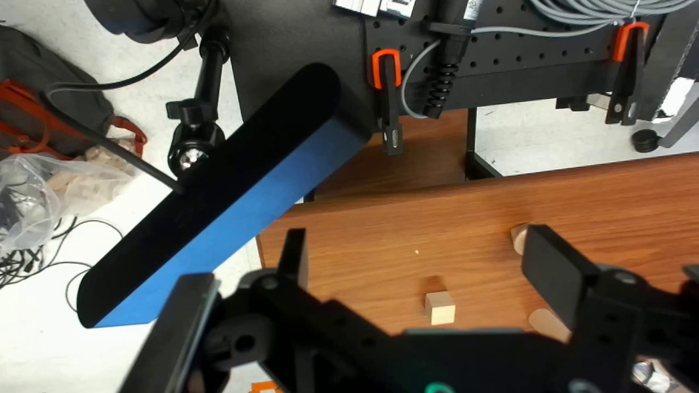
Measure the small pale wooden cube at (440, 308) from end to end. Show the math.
Real size ≈ 4.1 cm
Endpoints: (438, 292), (442, 324)
Size in pixels = √((442 − 438)² + (324 − 292)²) = 32 px
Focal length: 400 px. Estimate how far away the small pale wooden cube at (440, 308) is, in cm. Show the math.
Distance from the camera = focal length × real size ÷ size in pixels = 400 × 4.1 ÷ 32 = 51.2 cm
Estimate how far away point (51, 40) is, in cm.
102.0
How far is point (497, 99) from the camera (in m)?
0.461
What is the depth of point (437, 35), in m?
0.415
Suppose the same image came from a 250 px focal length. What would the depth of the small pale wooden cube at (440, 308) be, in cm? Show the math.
Distance from the camera = focal length × real size ÷ size in pixels = 250 × 4.1 ÷ 32 = 32.0 cm
